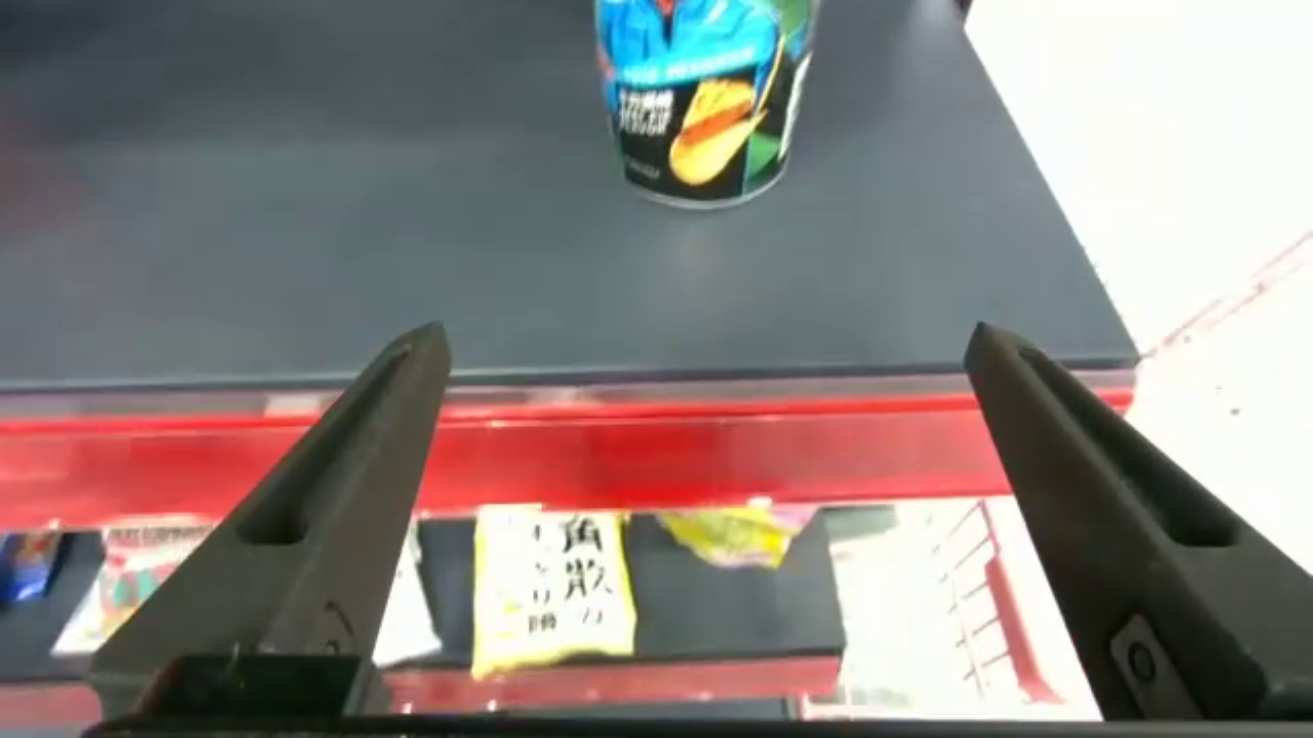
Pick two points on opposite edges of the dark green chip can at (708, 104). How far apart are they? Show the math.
Actual size ≈ 6.4 cm
Edges: (608, 104), (797, 104)
Apparent size = 797 - 608 = 189 px
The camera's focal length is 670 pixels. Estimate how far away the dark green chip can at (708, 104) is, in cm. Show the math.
Distance from the camera = focal length · actual size / apparent size = 670 · 6.4 / 189 = 22.7 cm
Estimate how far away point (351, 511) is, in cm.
8.3
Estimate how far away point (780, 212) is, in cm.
24.8
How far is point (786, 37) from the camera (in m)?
0.204
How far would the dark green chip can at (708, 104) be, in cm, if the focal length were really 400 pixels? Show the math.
Distance from the camera = focal length · actual size / apparent size = 400 · 6.4 / 189 = 13.5 cm
